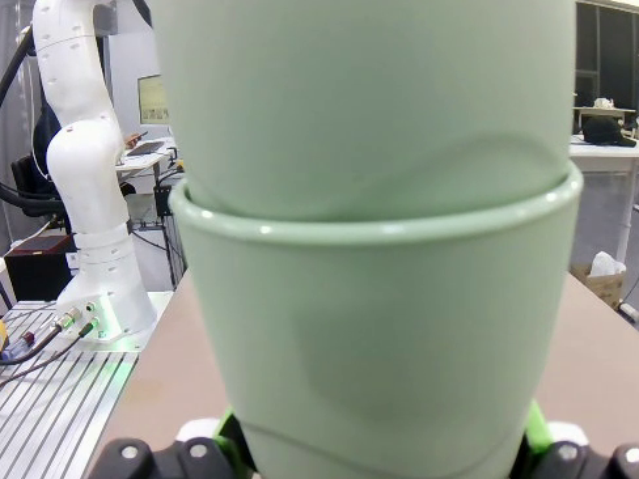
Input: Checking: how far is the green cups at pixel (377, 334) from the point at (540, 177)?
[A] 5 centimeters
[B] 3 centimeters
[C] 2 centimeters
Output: B
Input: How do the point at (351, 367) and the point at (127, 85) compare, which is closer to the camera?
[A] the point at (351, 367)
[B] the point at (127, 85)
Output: A
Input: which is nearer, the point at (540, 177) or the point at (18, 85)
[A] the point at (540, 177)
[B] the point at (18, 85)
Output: A
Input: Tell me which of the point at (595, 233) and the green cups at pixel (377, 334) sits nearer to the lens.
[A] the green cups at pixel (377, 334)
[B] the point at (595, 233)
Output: A
